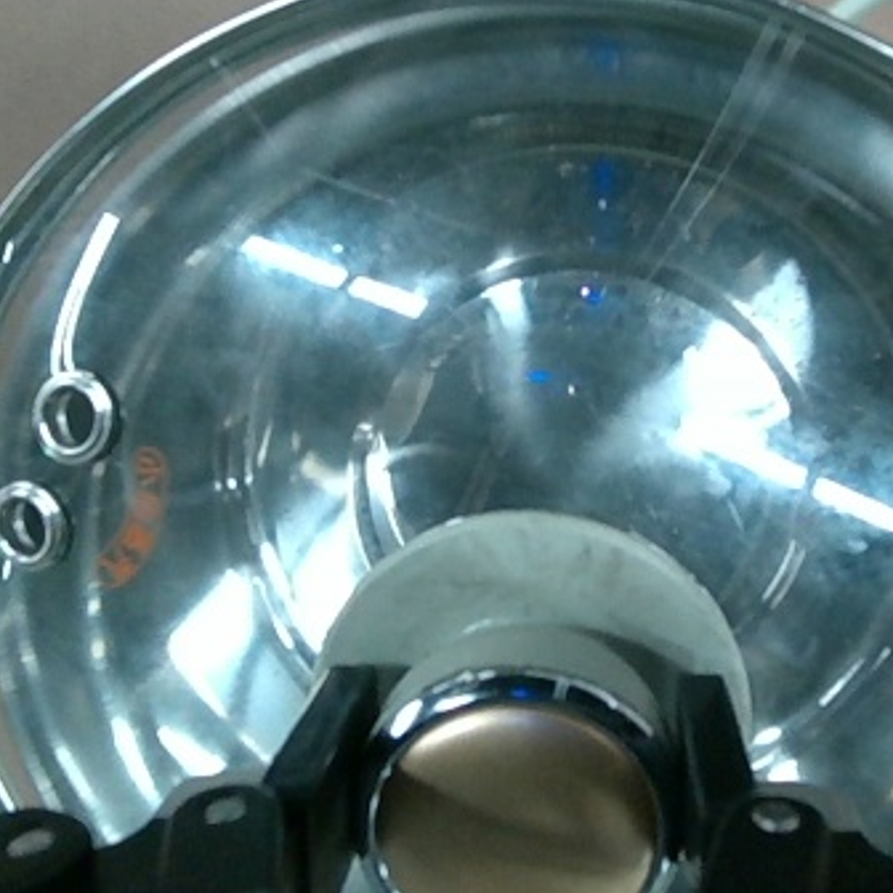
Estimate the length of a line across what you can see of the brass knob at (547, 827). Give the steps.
Real size ≈ 3.9 cm
Edges: (373, 827), (660, 827)
Size in the image = 660 − 373 = 287 px
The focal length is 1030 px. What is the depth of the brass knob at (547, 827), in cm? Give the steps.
Depth = focal length × real size ÷ size in the image = 1030 × 3.9 ÷ 287 = 14.0 cm
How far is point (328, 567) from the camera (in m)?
0.211
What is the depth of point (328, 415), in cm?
20.8
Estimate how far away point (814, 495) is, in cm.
21.1
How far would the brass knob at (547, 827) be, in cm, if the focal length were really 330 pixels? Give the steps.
Depth = focal length × real size ÷ size in the image = 330 × 3.9 ÷ 287 = 4.5 cm
